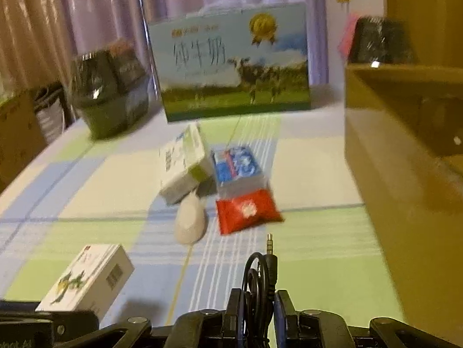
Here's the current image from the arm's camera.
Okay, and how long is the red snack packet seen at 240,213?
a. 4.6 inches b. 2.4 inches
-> b.
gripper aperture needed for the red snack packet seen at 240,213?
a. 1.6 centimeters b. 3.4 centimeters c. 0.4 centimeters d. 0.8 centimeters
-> b.
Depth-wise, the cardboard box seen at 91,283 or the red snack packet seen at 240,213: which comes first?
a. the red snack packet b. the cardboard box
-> b.
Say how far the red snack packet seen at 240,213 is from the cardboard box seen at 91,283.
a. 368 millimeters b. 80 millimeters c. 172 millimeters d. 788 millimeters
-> c.
